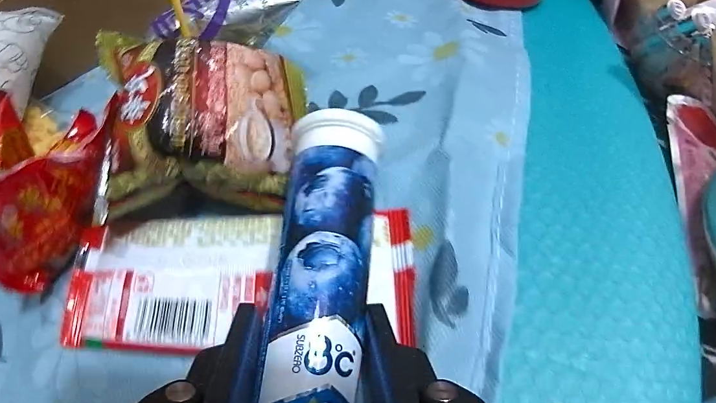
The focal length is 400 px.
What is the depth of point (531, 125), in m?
0.167
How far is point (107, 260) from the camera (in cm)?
14.7
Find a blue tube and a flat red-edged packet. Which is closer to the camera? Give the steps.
Blue tube: at (320, 286), depth: about 10.0 cm
Flat red-edged packet: at (164, 286), depth: about 14.0 cm
Comparison: 10.0 < 14.0
Closer to the camera: blue tube
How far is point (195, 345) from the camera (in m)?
0.127
